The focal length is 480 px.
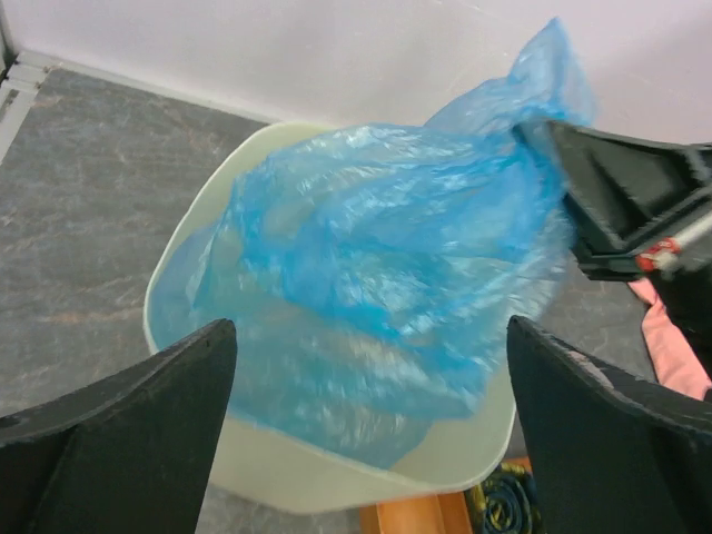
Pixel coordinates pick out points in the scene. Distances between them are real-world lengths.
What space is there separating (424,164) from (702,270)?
0.145 m

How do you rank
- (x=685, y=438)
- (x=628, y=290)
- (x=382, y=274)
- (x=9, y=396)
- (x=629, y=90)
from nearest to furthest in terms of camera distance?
(x=685, y=438) → (x=382, y=274) → (x=9, y=396) → (x=629, y=90) → (x=628, y=290)

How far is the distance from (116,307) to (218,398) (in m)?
0.402

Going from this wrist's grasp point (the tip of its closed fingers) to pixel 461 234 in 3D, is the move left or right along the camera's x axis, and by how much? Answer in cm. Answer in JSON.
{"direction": "right", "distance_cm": 4.3}

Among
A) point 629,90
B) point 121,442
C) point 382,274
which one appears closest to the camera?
point 121,442

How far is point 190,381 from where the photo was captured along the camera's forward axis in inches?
4.49

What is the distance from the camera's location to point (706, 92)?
0.675m

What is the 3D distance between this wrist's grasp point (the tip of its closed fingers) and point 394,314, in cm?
6.4

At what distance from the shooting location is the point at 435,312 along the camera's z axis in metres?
0.217

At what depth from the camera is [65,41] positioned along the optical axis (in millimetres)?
613

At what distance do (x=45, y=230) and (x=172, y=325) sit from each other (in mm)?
366

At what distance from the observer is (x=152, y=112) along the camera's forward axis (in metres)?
0.621

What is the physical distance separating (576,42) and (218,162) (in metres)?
0.490

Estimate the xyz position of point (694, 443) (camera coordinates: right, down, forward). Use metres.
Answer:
(0.044, 0.023, 0.060)

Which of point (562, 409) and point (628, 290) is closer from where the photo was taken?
point (562, 409)

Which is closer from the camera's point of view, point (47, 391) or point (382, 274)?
point (382, 274)

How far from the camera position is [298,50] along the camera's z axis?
62.4cm

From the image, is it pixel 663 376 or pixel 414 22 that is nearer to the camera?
pixel 414 22

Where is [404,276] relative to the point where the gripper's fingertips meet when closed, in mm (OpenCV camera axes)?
(17, -15, 66)

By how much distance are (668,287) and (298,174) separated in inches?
7.71

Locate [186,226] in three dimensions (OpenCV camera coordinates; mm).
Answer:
(-88, -21, 255)

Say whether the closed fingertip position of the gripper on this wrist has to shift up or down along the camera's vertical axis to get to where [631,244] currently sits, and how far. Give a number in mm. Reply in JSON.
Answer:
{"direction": "up", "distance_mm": 30}

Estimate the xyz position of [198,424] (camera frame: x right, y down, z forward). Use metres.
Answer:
(-0.038, 0.038, 0.118)

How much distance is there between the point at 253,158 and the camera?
30.5 cm

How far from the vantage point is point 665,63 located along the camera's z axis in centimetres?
63.9

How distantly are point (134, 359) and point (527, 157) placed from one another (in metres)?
0.399

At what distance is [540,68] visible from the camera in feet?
0.804
